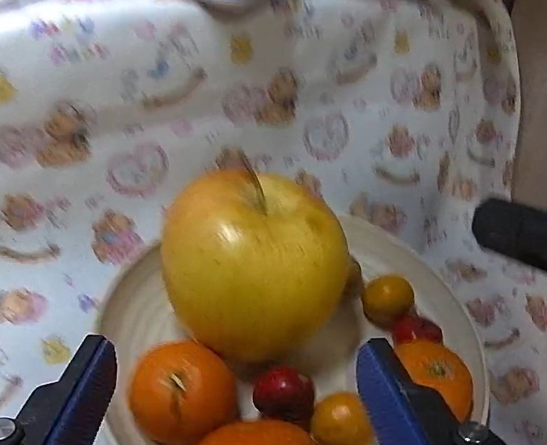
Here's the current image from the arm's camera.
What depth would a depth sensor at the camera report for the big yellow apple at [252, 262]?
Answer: 0.167 m.
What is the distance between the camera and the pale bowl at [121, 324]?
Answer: 0.201 m.
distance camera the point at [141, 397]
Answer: 0.156 m.
